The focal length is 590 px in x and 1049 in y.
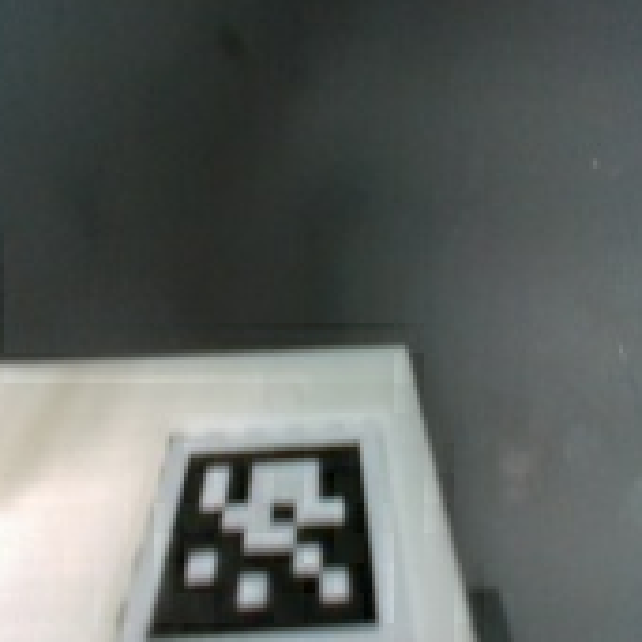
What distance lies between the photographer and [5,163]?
0.137 meters

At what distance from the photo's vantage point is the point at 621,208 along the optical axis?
134 millimetres

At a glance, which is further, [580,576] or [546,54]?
[580,576]

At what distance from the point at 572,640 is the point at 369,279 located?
8.2 centimetres

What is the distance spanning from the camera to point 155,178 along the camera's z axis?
137 mm

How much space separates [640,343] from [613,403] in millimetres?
10

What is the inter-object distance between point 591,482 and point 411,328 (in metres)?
0.053

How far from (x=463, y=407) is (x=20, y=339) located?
4.28 inches

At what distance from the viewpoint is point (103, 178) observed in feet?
0.449

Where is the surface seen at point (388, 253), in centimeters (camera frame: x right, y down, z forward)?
(1.6, -0.9, 13.8)

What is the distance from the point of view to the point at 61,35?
0.130 meters

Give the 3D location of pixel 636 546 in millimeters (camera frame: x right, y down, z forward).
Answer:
(83, 33, 154)

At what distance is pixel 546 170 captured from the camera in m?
0.133

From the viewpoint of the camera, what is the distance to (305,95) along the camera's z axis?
0.430 feet

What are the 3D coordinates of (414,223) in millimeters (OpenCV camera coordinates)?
(22, -13, 137)

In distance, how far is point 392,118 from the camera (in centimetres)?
13.1

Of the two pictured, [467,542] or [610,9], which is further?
[467,542]

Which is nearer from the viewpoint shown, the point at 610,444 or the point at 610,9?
the point at 610,9

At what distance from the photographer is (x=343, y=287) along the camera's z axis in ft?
0.461

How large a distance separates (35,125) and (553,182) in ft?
0.383
